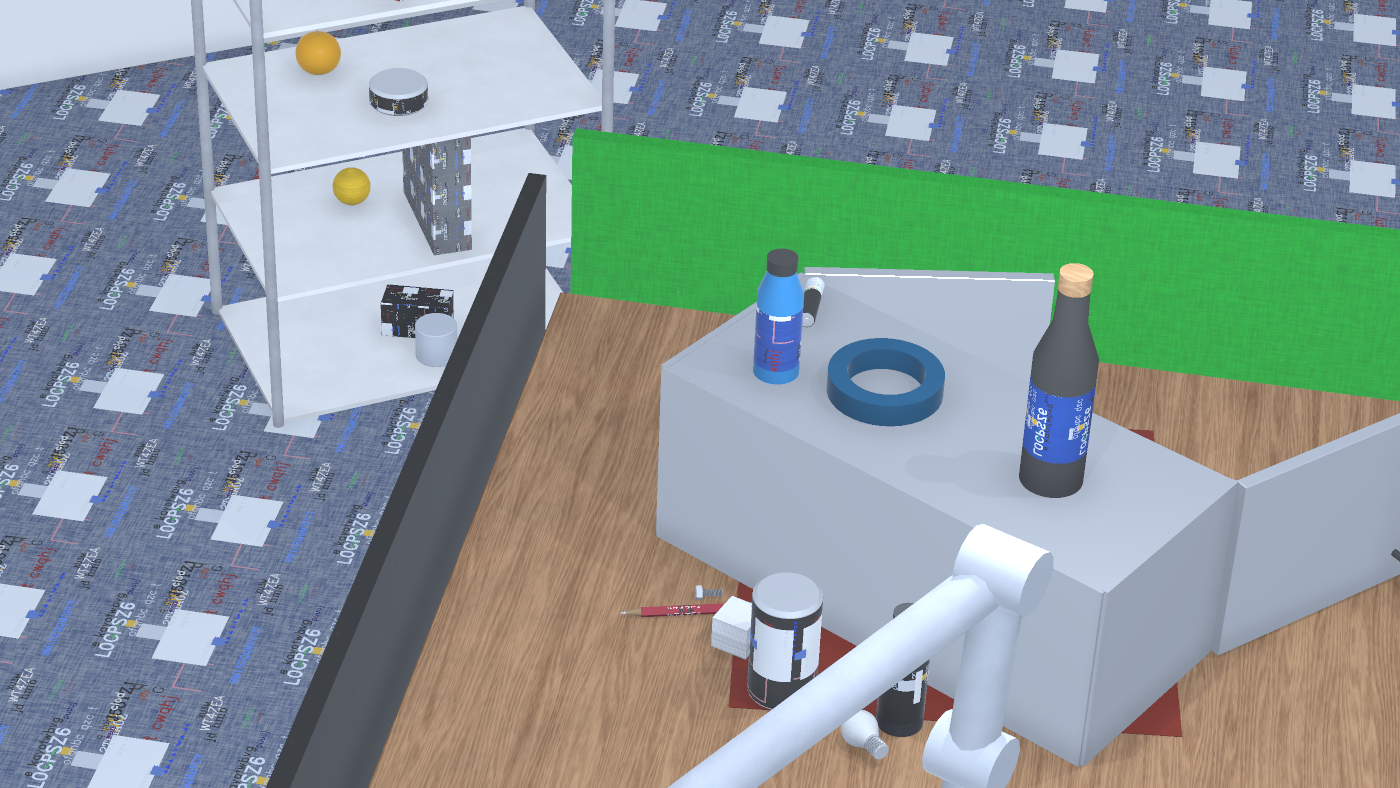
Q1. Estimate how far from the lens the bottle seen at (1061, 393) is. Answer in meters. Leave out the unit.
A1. 2.88

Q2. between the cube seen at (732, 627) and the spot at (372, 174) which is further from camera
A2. spot at (372, 174)

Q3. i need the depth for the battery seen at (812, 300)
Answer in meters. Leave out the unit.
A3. 3.16

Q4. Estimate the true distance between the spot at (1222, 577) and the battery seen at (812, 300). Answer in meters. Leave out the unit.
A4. 0.49

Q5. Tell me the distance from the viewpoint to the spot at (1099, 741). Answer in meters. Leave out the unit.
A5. 2.96

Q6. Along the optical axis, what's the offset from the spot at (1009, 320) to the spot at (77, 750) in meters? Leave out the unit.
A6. 0.85

